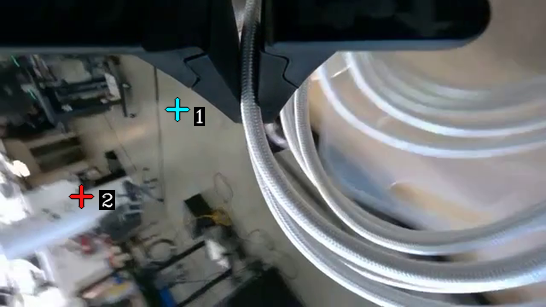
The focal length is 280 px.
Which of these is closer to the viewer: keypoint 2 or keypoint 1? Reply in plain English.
That would be keypoint 1.

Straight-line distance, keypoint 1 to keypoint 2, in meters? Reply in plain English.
Around 3.09 meters.

